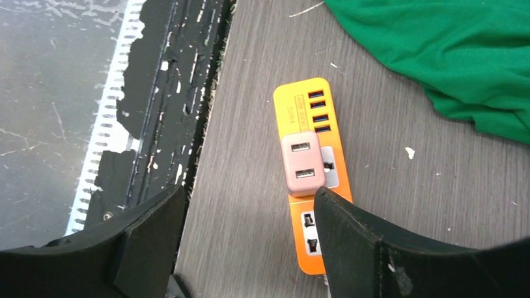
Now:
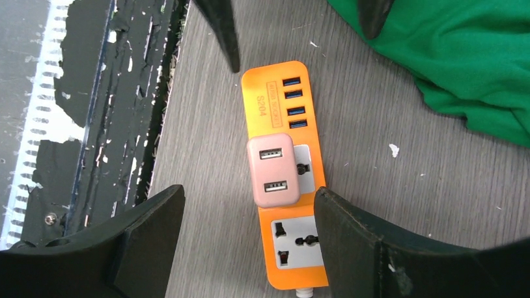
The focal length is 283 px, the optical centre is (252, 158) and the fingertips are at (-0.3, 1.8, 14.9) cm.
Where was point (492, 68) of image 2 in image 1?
[489, 75]
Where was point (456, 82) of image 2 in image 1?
[459, 90]
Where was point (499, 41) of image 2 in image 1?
[494, 53]
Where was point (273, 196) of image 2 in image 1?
[304, 182]
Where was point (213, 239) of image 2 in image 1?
[248, 234]
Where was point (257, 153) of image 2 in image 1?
[289, 147]
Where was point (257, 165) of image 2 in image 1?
[289, 157]
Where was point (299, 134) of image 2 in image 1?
[324, 137]
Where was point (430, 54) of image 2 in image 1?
[436, 68]
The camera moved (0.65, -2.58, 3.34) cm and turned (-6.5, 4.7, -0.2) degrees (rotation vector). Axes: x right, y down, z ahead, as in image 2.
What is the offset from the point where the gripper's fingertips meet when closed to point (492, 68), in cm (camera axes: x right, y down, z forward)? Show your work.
Same point in image 1: (489, 75)
Lens distortion: small
With the camera's turn undone = (489, 75) rotated by (6.5, -4.7, 0.2) degrees = (460, 46)
Parallax in x = 460 − 492 = -32 px
Pixels from centre = 460 − 252 = 208 px
Depth = (focal length × move right − pixels from centre × move ahead) / parallax = (283 × 0.65 − 208 × 3.34) / (-32) = (183.95 − 694.72) / (-32) = -510.77 / (-32) = 16.0 cm
Right of the camera ≈ 13.8 cm
Down from the camera ≈ -5.2 cm
From the fingertips = (right, down, depth) − fingertips = (13.8, -5.2, 16.0) − (-0.3, 1.8, 14.9) = (14.1, -7.0, 1.1) cm
Between the fingers? no
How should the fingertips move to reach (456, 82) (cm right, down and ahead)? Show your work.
Same point in image 1: (459, 90)
Lens distortion: small
With the camera's turn undone = (459, 90) rotated by (6.5, -4.7, 0.2) degrees = (432, 60)
Parallax in x = 432 − 456 = -24 px
Pixels from centre = 432 − 252 = 180 px
Depth = (focal length × move right − pixels from centre × move ahead) / parallax = (283 × 0.65 − 180 × 3.34) / (-24) = (183.95 − 601.2) / (-24) = -417.25 / (-24) = 17.4 cm
Right of the camera ≈ 12.7 cm
Down from the camera ≈ -4.7 cm
From the fingertips = (right, down, depth) − fingertips = (12.7, -4.7, 17.4) − (-0.3, 1.8, 14.9) = (13.0, -6.5, 2.5) cm
Between the fingers? no
